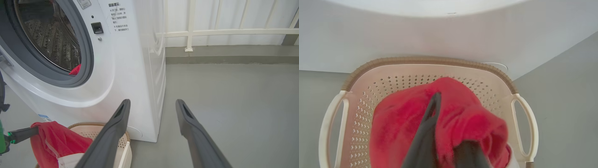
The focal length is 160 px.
the surface at column 428, row 6 compared to the basket @ column 425, row 60, nearer	surface at column 428, row 6
the surface at column 443, row 41 compared to the surface at column 438, row 21, nearer	surface at column 438, row 21
the surface at column 416, row 23 compared to the surface at column 559, row 112, nearer	surface at column 416, row 23
the surface at column 307, row 35 compared to the surface at column 470, row 80, nearer	surface at column 307, row 35
Euclidean distance the basket @ column 425, row 60 to the surface at column 416, row 23 (centimeters)	8
